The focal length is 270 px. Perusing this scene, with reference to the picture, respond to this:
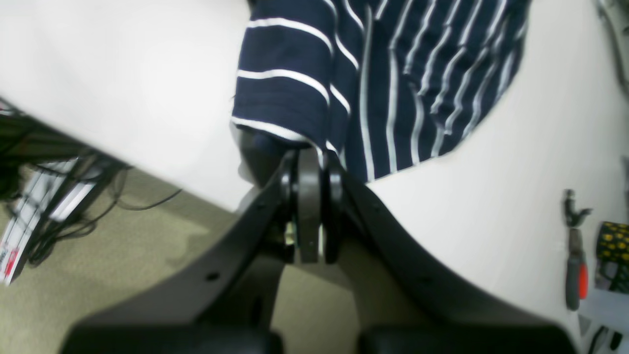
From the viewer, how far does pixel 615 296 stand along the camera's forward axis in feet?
1.628

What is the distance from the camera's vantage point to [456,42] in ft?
0.902

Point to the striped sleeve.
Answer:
(295,93)

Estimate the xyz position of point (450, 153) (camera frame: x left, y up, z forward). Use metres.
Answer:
(-0.153, 0.027, 0.305)

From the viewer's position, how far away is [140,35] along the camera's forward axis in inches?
5.85

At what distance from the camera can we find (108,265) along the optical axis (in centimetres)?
82.1

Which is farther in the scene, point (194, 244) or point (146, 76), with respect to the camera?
point (194, 244)

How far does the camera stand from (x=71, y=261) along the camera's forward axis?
2.565 ft

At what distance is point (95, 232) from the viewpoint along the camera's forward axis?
0.802m

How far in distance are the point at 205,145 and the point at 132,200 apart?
2.736 ft

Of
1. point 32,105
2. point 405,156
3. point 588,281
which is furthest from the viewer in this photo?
point 588,281

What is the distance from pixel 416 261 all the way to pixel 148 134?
0.523ft

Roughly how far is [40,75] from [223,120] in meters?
0.090

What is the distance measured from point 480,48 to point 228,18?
10.48 inches

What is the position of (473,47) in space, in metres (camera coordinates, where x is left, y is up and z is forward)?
(-0.170, 0.139, 0.286)

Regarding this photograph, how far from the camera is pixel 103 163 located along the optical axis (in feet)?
2.422

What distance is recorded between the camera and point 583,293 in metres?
0.487

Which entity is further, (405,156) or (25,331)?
(25,331)
